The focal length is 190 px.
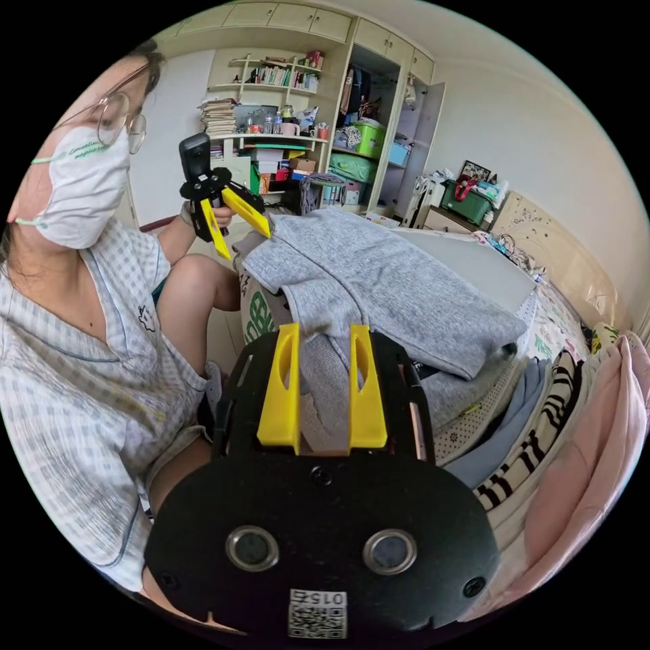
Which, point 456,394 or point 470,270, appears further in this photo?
point 470,270

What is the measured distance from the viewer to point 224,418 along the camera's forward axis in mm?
65

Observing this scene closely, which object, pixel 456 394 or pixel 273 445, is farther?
pixel 456 394

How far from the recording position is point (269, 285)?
272 millimetres

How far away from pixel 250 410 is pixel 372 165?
2679mm

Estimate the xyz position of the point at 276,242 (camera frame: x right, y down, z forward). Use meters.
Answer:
(-0.079, -0.147, 0.300)

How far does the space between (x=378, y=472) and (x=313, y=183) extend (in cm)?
185.5

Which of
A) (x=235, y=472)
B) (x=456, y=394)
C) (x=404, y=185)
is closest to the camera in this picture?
(x=235, y=472)

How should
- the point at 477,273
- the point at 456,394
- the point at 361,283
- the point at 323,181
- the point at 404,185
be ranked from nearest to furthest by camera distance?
the point at 456,394
the point at 361,283
the point at 477,273
the point at 323,181
the point at 404,185

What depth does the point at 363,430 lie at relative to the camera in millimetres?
61

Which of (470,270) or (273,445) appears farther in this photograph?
(470,270)

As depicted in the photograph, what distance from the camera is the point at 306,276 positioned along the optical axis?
27.7 centimetres

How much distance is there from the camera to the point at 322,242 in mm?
339

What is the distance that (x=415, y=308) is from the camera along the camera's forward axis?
22.6 centimetres

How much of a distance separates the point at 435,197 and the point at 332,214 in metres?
1.940

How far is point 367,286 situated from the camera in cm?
26.2

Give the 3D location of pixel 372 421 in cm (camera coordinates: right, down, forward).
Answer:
(1.8, 3.3, 6.4)

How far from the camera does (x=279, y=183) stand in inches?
71.26

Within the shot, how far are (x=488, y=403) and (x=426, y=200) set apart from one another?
217.4 centimetres

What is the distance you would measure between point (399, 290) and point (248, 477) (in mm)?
264

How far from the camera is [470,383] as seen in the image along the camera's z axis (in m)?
0.190

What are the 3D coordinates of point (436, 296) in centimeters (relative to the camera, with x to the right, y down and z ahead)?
(16.2, -4.7, 24.4)

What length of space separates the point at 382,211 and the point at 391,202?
0.302 m
